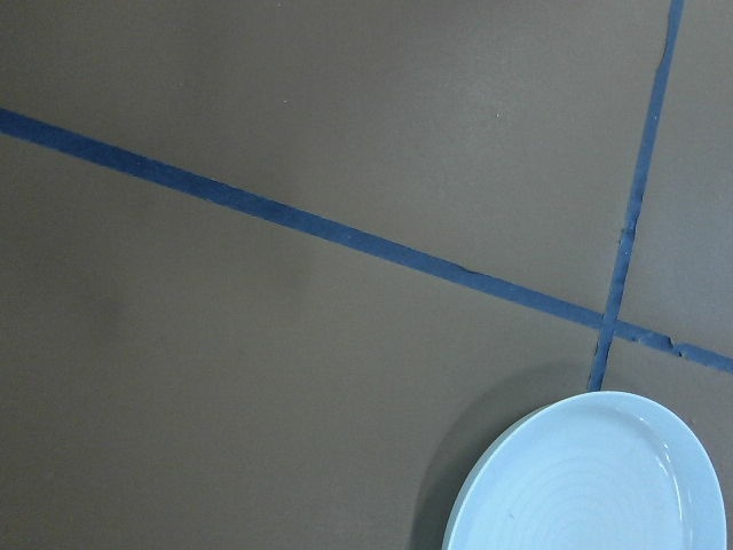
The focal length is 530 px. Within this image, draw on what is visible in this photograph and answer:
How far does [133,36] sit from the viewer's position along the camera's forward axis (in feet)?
0.769

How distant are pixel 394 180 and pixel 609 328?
0.156 metres

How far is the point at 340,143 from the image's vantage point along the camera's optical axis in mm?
263

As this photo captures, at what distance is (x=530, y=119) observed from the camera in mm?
297

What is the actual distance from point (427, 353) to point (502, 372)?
4.6 cm

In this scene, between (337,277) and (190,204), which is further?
(337,277)

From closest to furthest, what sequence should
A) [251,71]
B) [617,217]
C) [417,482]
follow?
[251,71]
[417,482]
[617,217]

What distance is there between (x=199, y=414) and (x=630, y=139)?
0.934 ft

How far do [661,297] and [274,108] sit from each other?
252mm

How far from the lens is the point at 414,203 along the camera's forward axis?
0.900 ft

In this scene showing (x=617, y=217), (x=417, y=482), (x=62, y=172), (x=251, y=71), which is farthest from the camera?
(x=617, y=217)

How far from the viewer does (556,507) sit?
0.965 feet

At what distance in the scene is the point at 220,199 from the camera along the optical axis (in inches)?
9.63

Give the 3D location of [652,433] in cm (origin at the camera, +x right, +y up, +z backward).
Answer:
(16.7, -9.1, -31.1)

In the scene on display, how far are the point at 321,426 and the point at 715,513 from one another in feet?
0.810

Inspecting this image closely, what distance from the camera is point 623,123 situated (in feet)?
1.038

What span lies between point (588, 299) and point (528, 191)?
0.237ft

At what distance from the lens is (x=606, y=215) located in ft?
1.023

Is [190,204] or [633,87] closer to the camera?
[190,204]

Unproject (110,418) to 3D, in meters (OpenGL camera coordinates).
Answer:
(-0.111, -0.061, -0.230)

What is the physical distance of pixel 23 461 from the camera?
219 mm

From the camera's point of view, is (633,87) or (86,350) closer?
(86,350)

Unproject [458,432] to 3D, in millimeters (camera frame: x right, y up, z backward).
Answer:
(48, -81, -281)
